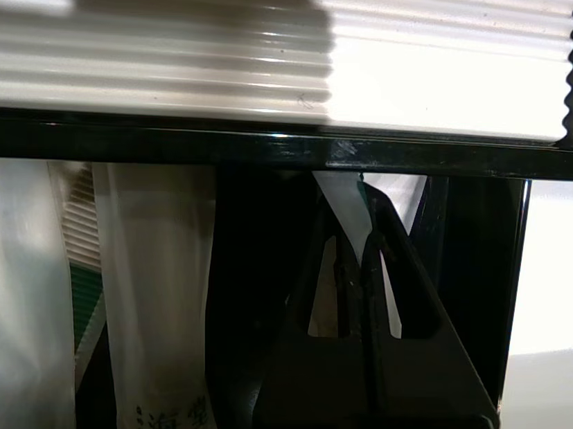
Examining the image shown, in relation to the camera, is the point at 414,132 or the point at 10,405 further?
the point at 10,405

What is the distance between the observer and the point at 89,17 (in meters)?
0.09

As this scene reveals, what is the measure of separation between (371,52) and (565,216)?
302 millimetres

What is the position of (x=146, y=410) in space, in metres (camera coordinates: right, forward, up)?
(-0.041, 0.132, -0.058)

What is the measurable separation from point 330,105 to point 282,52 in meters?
0.01

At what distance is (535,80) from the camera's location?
0.340 feet

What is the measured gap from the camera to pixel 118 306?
13.1 cm

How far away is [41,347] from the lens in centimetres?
13.4

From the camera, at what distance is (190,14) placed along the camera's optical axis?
3.60 inches

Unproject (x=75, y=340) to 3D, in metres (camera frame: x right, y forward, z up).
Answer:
(-0.065, 0.141, -0.039)

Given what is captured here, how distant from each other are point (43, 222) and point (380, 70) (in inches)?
4.07

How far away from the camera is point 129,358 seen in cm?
13.2

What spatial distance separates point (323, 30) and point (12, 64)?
6.1 centimetres

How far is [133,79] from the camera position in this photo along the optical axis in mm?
91

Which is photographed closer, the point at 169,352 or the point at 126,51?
the point at 126,51

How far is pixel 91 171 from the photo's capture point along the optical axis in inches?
5.38

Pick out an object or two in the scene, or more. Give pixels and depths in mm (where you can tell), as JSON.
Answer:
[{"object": "white panel", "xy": [426, 71], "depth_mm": 99}, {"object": "thin white packet", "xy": [346, 198]}]

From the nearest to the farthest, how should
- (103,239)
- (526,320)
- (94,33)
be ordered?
1. (94,33)
2. (103,239)
3. (526,320)
